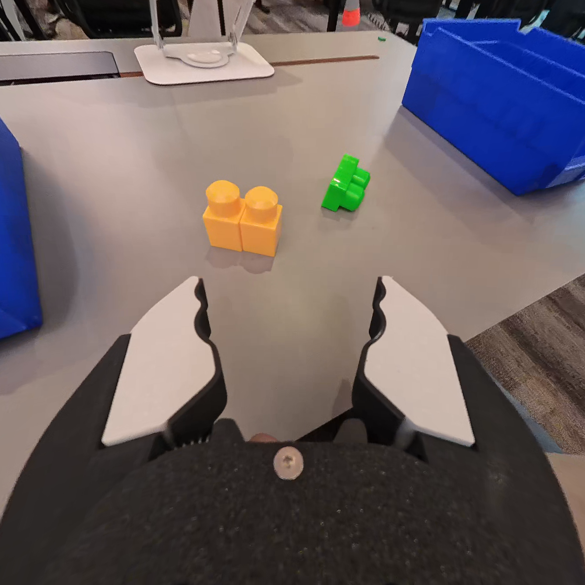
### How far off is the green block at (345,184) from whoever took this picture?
The green block at (345,184) lies at roughly 259 millimetres from the camera.

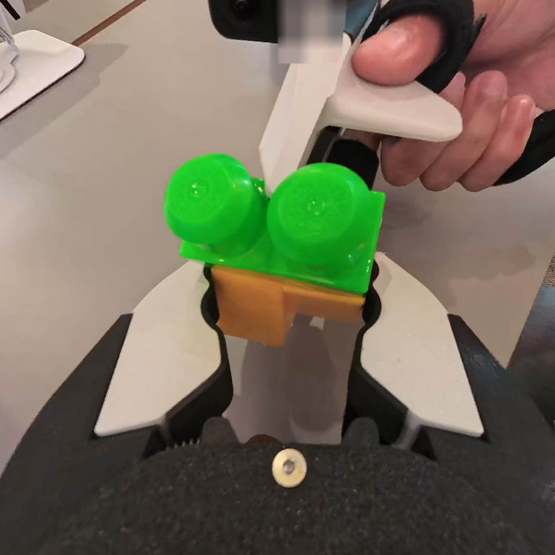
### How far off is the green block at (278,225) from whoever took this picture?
The green block at (278,225) lies at roughly 70 millimetres from the camera.

